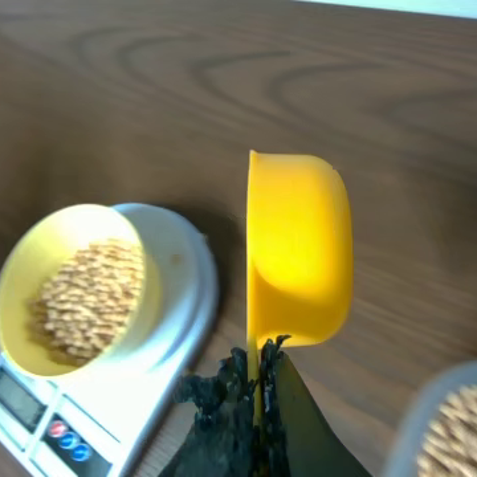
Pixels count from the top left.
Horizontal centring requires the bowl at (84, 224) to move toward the right.
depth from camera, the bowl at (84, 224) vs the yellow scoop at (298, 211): farther
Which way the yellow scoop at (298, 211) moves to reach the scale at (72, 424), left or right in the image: left.
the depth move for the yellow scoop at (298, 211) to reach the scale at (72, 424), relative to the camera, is farther
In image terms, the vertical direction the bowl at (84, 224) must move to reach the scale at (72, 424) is down.
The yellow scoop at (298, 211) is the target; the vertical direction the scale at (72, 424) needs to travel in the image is up.
